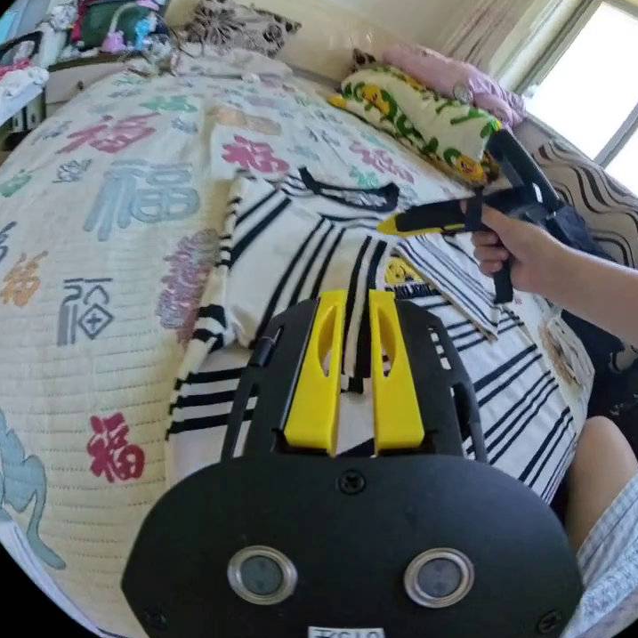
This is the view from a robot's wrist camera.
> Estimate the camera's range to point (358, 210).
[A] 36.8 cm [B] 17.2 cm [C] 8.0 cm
A
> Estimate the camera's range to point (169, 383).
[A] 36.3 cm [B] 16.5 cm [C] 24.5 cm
B
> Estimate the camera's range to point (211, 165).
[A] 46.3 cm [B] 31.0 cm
B
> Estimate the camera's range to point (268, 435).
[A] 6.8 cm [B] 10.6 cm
A
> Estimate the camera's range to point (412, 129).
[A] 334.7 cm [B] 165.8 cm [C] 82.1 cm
C
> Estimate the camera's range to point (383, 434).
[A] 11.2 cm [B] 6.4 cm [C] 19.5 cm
B
